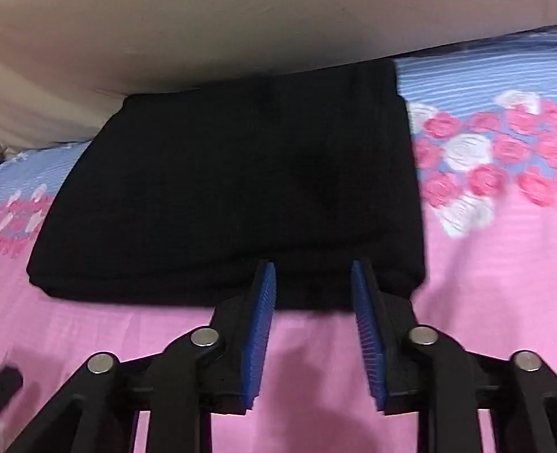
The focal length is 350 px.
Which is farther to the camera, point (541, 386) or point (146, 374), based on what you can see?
point (146, 374)

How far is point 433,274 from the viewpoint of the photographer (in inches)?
6.89

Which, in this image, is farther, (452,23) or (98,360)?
(452,23)

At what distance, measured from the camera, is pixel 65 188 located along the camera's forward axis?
0.849ft

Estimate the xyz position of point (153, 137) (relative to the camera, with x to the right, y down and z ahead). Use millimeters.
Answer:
(-102, -69, 263)

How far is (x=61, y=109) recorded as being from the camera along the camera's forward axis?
395 millimetres

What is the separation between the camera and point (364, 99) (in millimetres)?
211

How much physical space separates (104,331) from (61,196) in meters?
0.117

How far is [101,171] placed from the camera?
0.255m

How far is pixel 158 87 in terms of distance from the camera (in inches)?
12.62

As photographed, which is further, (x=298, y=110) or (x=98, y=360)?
(x=298, y=110)

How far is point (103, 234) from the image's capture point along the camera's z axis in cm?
21.1

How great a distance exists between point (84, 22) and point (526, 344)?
0.388 m

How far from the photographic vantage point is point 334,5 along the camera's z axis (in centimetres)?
21.7

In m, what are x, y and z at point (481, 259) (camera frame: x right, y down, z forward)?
(0.110, 0.021, 0.168)

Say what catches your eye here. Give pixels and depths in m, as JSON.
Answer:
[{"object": "pants", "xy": [245, 188], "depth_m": 0.187}]

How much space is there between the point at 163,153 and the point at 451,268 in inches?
8.12

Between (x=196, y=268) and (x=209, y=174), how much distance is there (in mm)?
60
